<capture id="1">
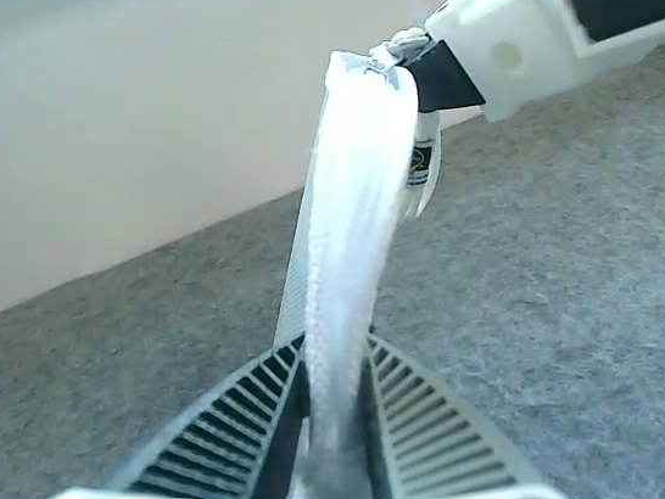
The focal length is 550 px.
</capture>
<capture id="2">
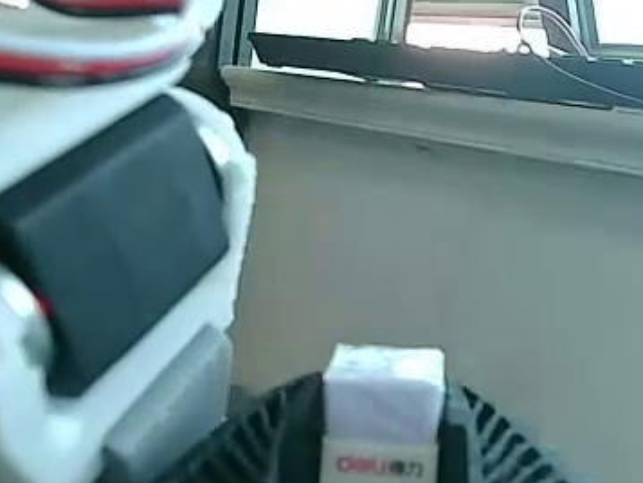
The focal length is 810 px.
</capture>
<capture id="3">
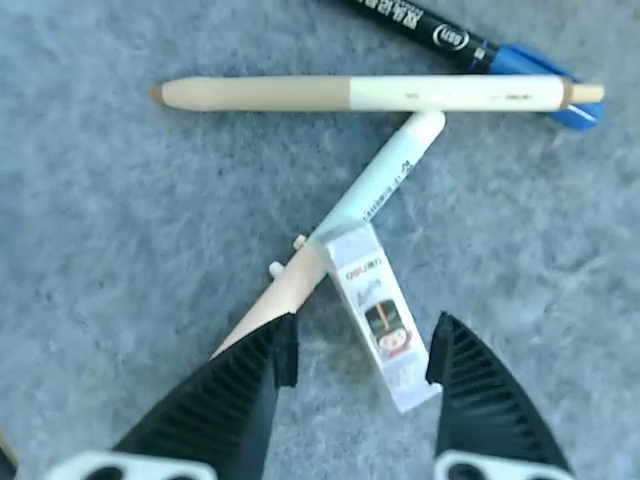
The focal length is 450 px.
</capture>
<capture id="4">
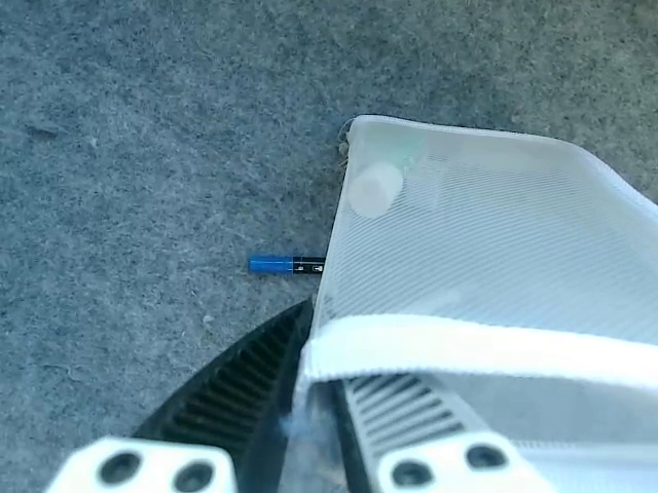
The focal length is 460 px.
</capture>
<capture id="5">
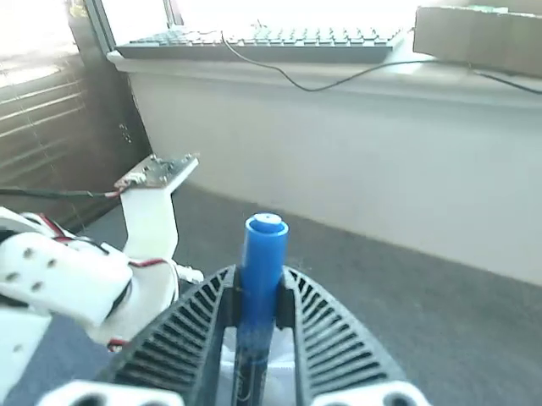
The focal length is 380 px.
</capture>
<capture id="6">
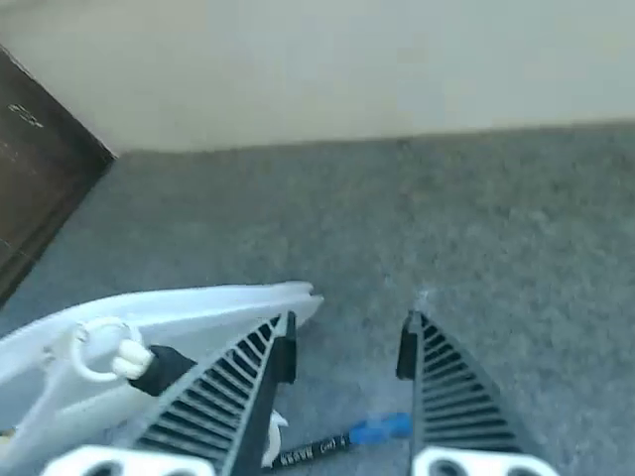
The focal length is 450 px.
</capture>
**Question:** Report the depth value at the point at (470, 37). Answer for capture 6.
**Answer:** I'd say 350 mm.

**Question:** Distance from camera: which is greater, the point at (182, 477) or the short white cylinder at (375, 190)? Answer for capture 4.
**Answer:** The short white cylinder at (375, 190) lies farther out.

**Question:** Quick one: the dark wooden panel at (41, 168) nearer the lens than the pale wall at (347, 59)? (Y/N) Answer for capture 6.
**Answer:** N

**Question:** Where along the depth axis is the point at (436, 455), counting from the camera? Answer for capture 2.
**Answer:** Somewhere near 118 mm.

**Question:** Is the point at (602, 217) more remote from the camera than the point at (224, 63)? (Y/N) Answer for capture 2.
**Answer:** N

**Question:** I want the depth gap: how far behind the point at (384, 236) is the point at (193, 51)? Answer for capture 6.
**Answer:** About 64 mm.

